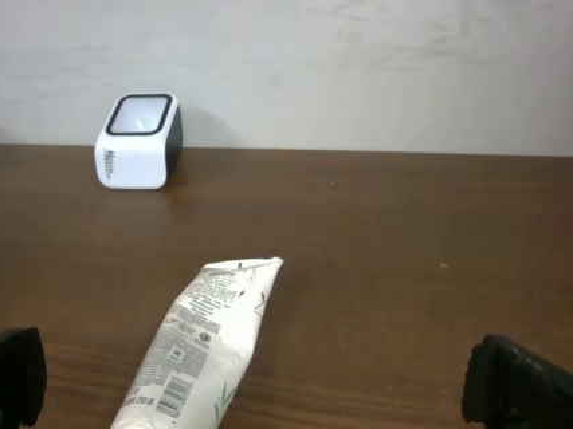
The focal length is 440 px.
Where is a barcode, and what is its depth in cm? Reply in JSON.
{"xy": [176, 392], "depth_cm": 23.7}
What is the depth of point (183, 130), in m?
0.650
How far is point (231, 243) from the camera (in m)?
0.437
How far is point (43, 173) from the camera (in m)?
0.608
